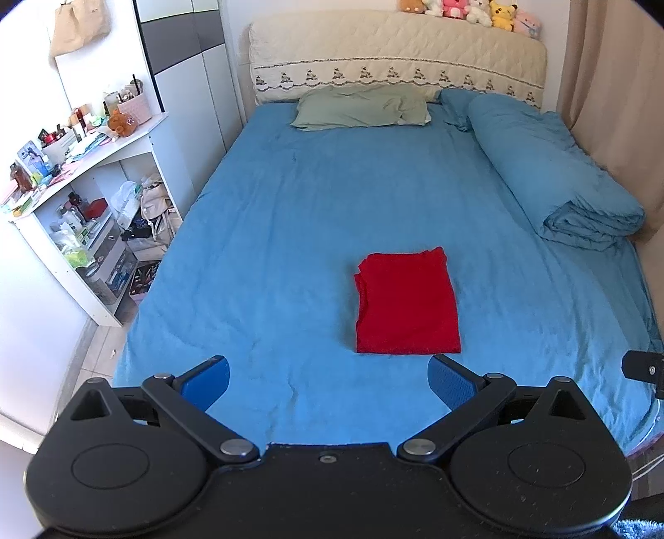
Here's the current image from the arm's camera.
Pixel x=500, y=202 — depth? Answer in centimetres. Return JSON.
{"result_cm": 91.4}
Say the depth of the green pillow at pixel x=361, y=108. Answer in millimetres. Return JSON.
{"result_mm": 1288}
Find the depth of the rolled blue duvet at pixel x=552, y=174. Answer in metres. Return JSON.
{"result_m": 0.746}
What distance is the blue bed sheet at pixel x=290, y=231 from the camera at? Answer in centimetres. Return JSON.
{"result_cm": 88.0}
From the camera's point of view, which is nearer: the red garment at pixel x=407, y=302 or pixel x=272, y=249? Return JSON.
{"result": "red garment at pixel x=407, y=302"}
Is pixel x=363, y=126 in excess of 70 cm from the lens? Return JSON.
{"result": true}
